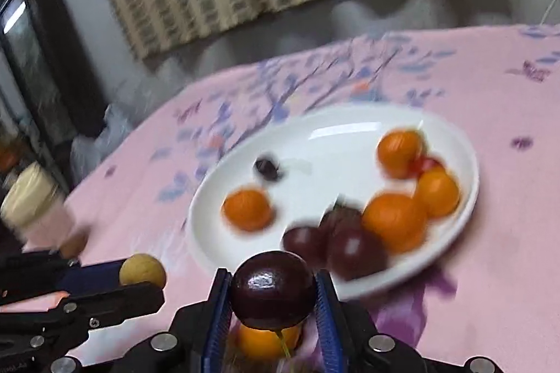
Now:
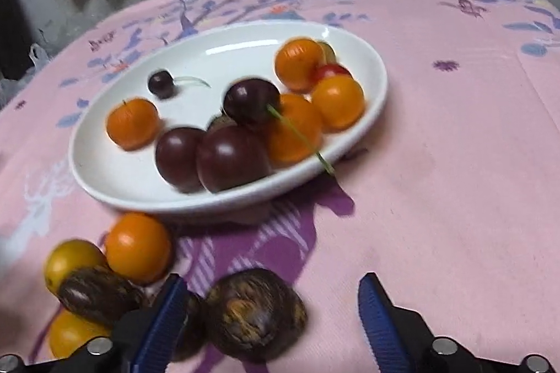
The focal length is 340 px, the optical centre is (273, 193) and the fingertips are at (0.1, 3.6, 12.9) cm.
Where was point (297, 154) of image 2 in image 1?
[411, 246]
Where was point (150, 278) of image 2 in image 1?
[282, 357]
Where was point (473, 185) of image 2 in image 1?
[550, 260]
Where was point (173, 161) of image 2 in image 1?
[303, 254]
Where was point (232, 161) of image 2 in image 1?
[359, 256]
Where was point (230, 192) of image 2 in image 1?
[358, 283]
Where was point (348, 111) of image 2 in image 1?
[448, 201]
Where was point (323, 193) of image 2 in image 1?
[431, 277]
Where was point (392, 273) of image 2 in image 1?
[488, 344]
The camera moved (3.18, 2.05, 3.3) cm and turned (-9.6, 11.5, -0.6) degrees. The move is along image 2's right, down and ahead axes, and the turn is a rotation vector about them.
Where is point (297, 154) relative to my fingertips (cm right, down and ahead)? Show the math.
In image 1: (411, 246)
Lens distortion: too large to triangulate
Estimated depth ≈ 19.6 cm
Right of the camera = (x - centre x) × depth / focal length = (297 - 273) × 19.6 / 340 = 1.4 cm
Down from the camera = (y - centre y) × depth / focal length = (154 - 193) × 19.6 / 340 = -2.2 cm
Offset = (right, down, depth) - fingertips = (1.4, -2.2, 19.6) - (0.1, 3.6, 12.9) = (1.3, -5.8, 6.7) cm
Between the fingers? no
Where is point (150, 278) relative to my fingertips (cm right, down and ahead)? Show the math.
In image 1: (282, 357)
Lens distortion: too large to triangulate
Estimated depth ≈ 17.2 cm
Right of the camera ≈ -6.7 cm
Down from the camera ≈ 4.6 cm
Offset = (right, down, depth) - fingertips = (-6.7, 4.6, 17.2) - (0.1, 3.6, 12.9) = (-6.8, 1.0, 4.3) cm
Between the fingers? no
